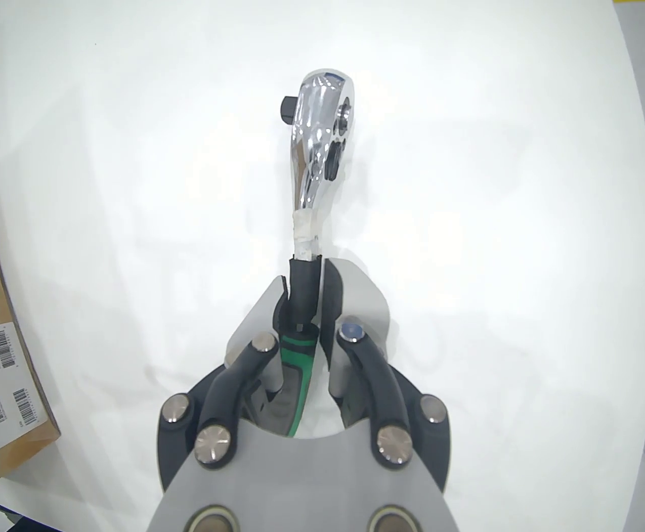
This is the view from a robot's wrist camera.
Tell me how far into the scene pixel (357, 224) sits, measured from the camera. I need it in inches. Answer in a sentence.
The camera is separated from pixel (357, 224) by 5.2 inches.
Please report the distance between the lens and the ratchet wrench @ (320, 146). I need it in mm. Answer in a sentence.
The ratchet wrench @ (320, 146) lies at roughly 98 millimetres from the camera.
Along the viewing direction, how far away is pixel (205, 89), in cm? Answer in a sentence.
Pixel (205, 89) sits 13.6 centimetres from the camera.
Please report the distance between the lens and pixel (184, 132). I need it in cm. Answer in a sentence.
The depth of pixel (184, 132) is 14.3 centimetres.
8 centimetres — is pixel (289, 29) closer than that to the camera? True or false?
False.
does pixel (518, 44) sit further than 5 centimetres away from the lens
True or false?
True.
